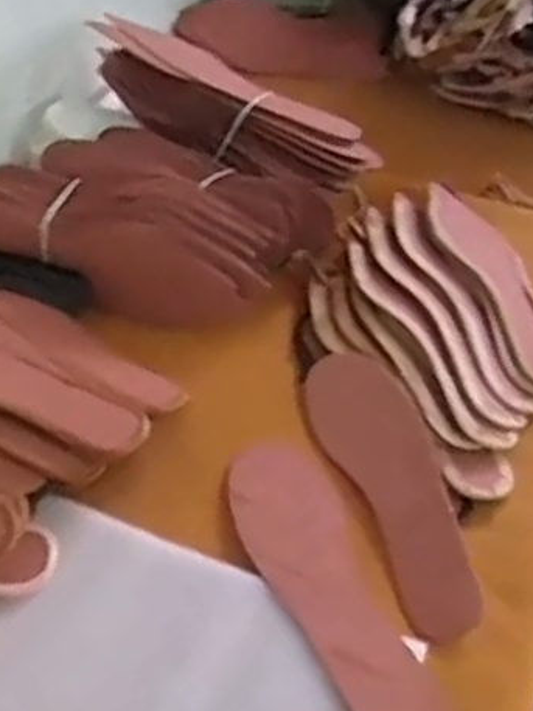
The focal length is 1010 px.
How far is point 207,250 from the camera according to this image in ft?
2.750

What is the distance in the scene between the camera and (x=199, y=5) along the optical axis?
1254mm

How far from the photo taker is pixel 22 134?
1007 millimetres

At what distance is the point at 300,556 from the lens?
2.297 ft

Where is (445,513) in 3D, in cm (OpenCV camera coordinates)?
(12.5, 10.9, 72.8)

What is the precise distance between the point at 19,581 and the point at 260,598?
0.515 ft

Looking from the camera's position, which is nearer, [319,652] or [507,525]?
[319,652]

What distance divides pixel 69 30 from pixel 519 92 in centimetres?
50.1

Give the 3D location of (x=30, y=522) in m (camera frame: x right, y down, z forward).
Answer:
(-0.160, 0.111, 0.703)

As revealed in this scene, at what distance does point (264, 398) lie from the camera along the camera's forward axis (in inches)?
32.16

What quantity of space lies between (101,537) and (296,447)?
0.166 metres

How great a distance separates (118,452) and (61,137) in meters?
0.381

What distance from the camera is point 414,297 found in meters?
0.868

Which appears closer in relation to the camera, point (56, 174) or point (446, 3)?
point (56, 174)

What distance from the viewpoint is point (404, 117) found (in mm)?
1157

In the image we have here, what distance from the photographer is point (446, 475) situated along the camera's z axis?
2.474 ft

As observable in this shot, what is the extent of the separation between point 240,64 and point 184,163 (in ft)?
1.263

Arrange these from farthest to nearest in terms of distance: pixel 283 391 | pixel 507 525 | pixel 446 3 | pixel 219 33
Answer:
pixel 219 33 → pixel 446 3 → pixel 283 391 → pixel 507 525

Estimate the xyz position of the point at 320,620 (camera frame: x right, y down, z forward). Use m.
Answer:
(0.035, 0.166, 0.667)

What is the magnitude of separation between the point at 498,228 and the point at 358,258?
0.520 ft

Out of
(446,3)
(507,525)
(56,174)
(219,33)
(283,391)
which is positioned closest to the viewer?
(507,525)

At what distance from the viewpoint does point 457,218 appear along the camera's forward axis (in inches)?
37.46

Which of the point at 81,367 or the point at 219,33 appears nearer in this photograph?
the point at 81,367
